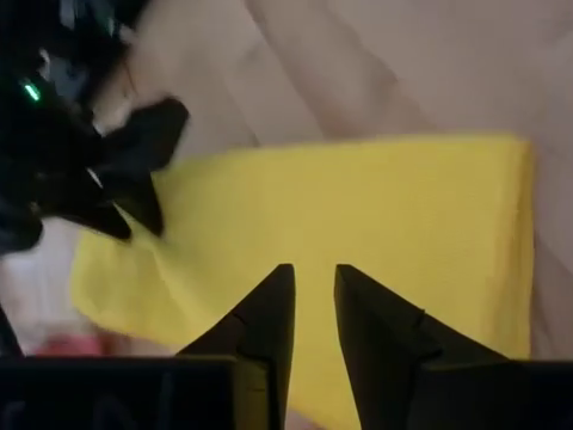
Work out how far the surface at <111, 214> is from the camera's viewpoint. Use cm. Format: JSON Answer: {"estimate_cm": 27.9}
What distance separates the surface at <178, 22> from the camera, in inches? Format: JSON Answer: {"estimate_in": 13.8}
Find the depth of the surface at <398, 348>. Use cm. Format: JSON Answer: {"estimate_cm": 6.3}
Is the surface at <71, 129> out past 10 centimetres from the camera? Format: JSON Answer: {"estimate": true}
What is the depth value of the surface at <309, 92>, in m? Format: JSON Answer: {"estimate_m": 0.245}
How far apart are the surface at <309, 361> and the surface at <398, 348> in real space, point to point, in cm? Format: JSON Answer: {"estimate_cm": 15.9}
